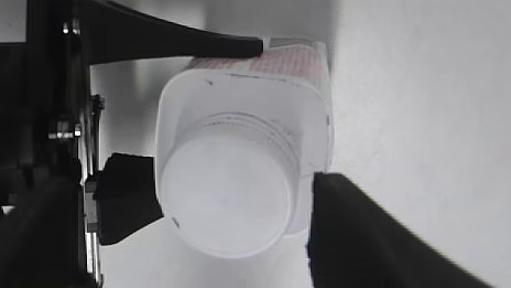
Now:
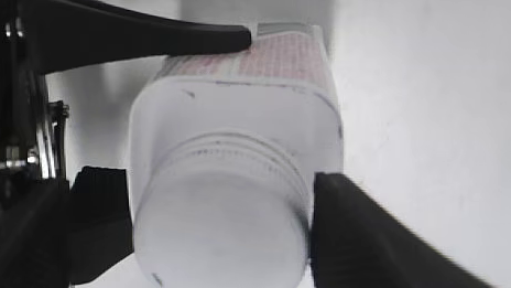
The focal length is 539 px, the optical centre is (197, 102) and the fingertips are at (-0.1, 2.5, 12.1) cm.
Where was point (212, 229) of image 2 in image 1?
[221, 182]
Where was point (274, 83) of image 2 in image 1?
[277, 77]
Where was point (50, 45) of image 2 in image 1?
[100, 38]
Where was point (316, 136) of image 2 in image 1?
[308, 121]
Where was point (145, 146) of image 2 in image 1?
[172, 120]
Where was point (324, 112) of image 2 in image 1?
[315, 102]
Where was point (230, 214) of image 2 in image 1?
[236, 170]
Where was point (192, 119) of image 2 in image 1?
[210, 101]
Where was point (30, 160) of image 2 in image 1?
[76, 133]
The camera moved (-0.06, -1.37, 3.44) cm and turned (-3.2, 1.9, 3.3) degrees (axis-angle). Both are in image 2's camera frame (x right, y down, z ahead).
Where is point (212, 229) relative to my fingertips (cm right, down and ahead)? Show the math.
Same point in image 1: (221, 182)
Lens distortion: small
Without the rotation = (221, 182) rotated by (3.2, -1.9, -3.3) degrees = (207, 150)
Shift in y = 150 - 229 = -79 px
Pixels from centre = 150 - 102 = 48 px
Depth = (focal length * move down - pixels from centre * move ahead) / shift = (539 * (-1.37) - 48 * 3.44) / (-79) = (-738.43 - 165.12) / (-79) = -903.55 / (-79) = 11.4 cm
Right of the camera = (x - centre x) * depth / focal length = (212 - 197) * 11.4 / 539 = 0.3 cm
Down from the camera = (y - centre y) * depth / focal length = (229 - 102) * 11.4 / 539 = 2.7 cm
From the fingertips = (right, down, depth) - fingertips = (0.3, 2.7, 11.4) - (-0.1, 2.5, 12.1) = (0.4, 0.2, -0.7) cm
Would the fingertips close on that exact spot? yes
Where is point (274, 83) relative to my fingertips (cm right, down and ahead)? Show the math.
Same point in image 1: (277, 77)
Lens distortion: small
Without the rotation = (277, 77) rotated by (3.2, -1.9, -3.3) degrees = (257, 43)
Shift in y = 43 - 83 = -40 px
Pixels from centre = 43 - 102 = -59 px
Depth = (focal length * move down - pixels from centre * move ahead) / shift = (539 * (-1.37) - (-59) * 3.44) / (-40) = (-738.43 - (-202.96)) / (-40) = -535.47 / (-40) = 13.4 cm
Right of the camera = (x - centre x) * depth / focal length = (274 - 197) * 13.4 / 539 = 1.9 cm
Down from the camera = (y - centre y) * depth / focal length = (83 - 102) * 13.4 / 539 = -0.5 cm
From the fingertips = (right, down, depth) - fingertips = (1.9, -0.5, 13.4) - (-0.1, 2.5, 12.1) = (2.0, -3.0, 1.3) cm
Would the fingertips close on that exact spot? no
